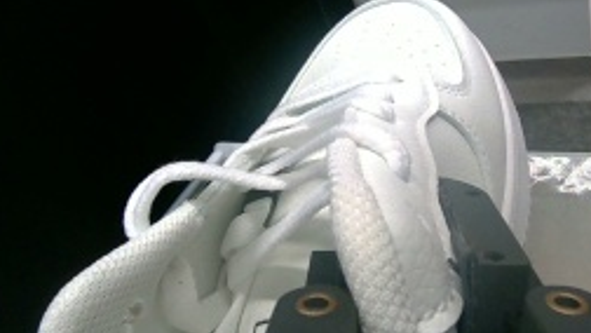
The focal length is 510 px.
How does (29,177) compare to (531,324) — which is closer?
(531,324)

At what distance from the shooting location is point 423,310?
0.07 metres

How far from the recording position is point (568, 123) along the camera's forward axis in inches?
55.35

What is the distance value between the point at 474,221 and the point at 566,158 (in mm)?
184

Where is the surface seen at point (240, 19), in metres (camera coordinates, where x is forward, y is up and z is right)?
(1.404, 0.387, -0.140)

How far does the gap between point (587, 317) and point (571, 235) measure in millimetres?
172

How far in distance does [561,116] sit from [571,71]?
0.19 metres

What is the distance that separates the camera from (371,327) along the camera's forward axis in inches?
2.76

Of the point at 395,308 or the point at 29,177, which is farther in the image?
the point at 29,177

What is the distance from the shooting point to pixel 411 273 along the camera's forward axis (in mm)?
75

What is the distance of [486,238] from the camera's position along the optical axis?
0.08 m

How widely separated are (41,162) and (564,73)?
4.787ft

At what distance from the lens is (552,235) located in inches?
8.49

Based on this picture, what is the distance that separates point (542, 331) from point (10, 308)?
1.15 metres

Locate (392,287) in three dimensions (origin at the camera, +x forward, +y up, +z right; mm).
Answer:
(72, -17, 14)

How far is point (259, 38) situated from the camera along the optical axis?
4.786 feet

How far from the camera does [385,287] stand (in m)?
0.07

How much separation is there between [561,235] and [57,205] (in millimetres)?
1055

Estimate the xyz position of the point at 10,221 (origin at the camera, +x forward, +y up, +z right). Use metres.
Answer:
(1.024, -0.105, -0.524)

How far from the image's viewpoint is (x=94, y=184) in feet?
3.76
